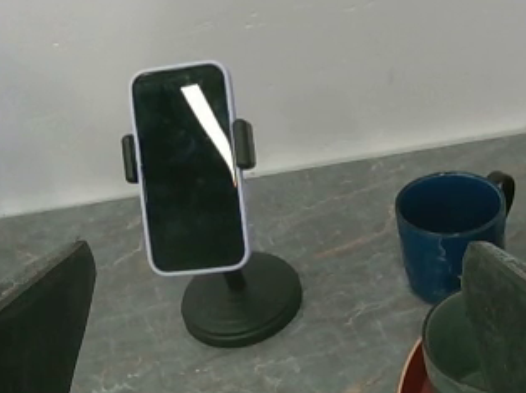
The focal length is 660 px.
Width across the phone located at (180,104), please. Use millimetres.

Roughly 70mm.

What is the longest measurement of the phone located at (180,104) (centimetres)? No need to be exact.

Roughly 15cm.

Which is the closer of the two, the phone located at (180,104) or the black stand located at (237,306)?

The phone.

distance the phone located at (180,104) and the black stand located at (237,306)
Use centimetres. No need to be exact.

Roughly 21cm.

